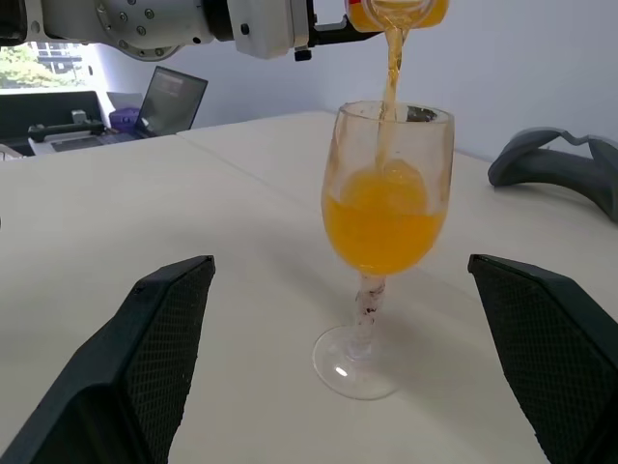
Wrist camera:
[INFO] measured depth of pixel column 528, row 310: 7.7 cm.
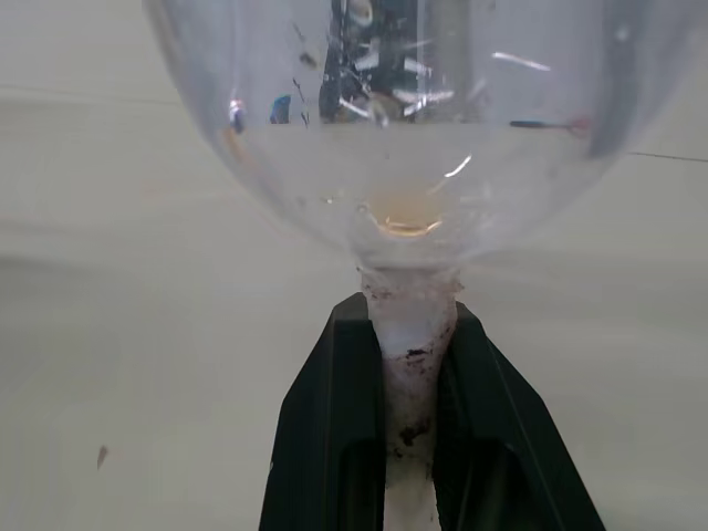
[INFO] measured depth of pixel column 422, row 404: 7.2 cm.
